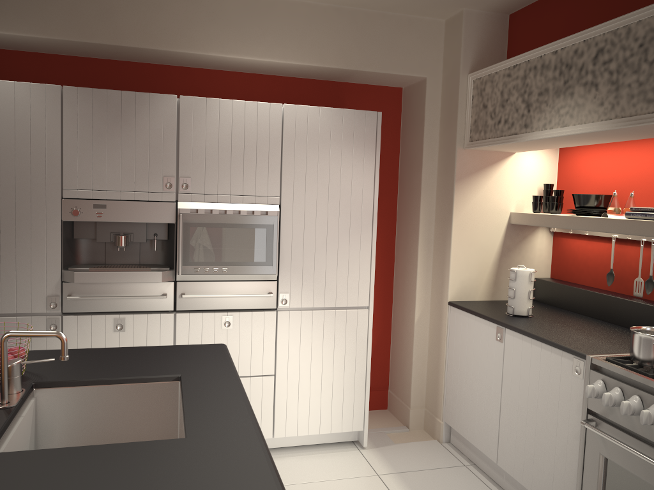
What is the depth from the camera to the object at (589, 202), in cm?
356.6
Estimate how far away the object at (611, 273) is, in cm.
344.0
